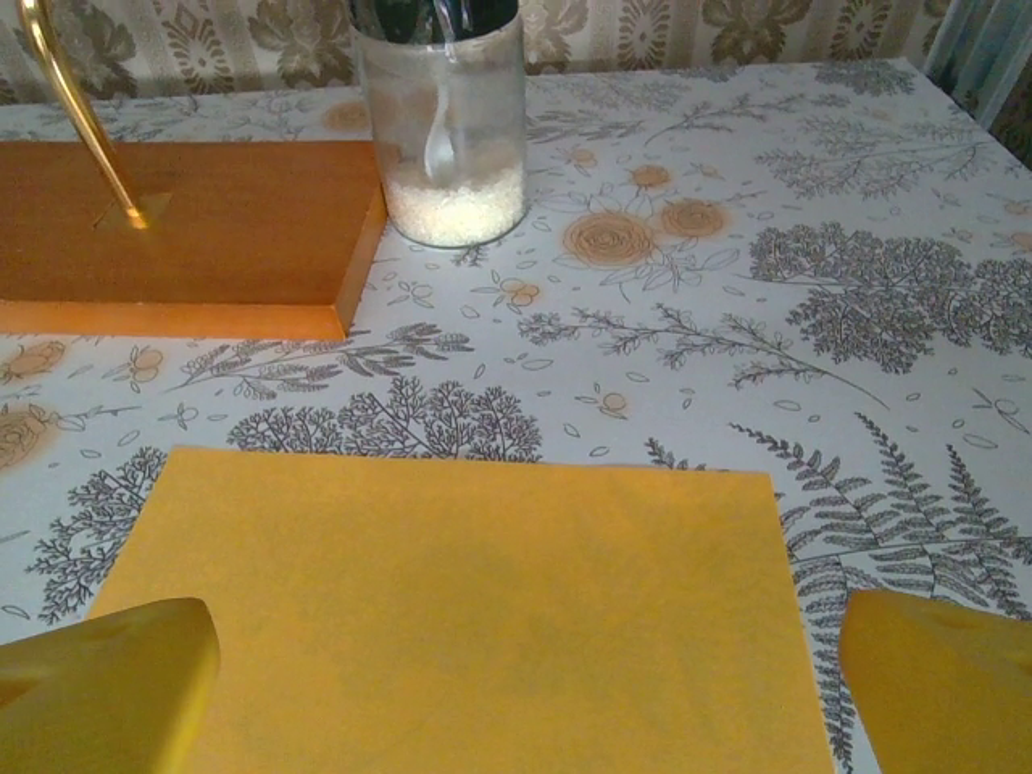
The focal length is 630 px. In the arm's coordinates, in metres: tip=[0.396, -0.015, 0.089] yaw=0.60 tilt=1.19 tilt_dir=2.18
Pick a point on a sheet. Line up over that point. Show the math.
Sheet: pixel (470, 613)
Where the gripper would land: (537, 753)
Gap right in the picture ≈ -0.017 m
Gap up in the picture ≈ 0.035 m
Picture right, in the arm's axes = (cos(yaw), sin(yaw)) = (cos(0.60), sin(0.60)) = (0.825, 0.565)
Picture up, in the arm's axes = (-sin(yaw), cos(yaw)) = (-0.565, 0.825)
Move = gap right · picture right + gap up · picture up = -0.017 · (0.825, 0.565) + 0.035 · (-0.565, 0.825) = (-0.034, 0.019) m
Target = tip + move = (0.396, -0.015) + (-0.034, 0.019) = (0.362, 0.004) m
Distance to move = √((-0.034)² + 0.019²) = 0.039 m
Lined up before moving (within 0.02 m)? 0.039 ≥ 0.02, so no
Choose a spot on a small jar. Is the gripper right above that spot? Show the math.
Small jar: pixel (439, 131)
Where the gripper would land: (537, 753)
Gap right in the picture ≈ -0.030 m
Gap up in the picture ≈ 0.196 m
Picture right, in the arm's axes = (cos(yaw), sin(yaw)) = (cos(0.60), sin(0.60)) = (0.825, 0.565)
Picture up, in the arm's axes = (-sin(yaw), cos(yaw)) = (-0.565, 0.825)
Move = gap right · picture right + gap up · picture up = -0.030 · (0.825, 0.565) + 0.196 · (-0.565, 0.825) = (-0.135, 0.145) m
Target = tip + move = (0.396, -0.015) + (-0.135, 0.145) = (0.261, 0.130) m
Distance to move = √((-0.135)² + 0.145²) = 0.198 m
Lined up (within 0.02 m)? 0.198 ≥ 0.02, so no
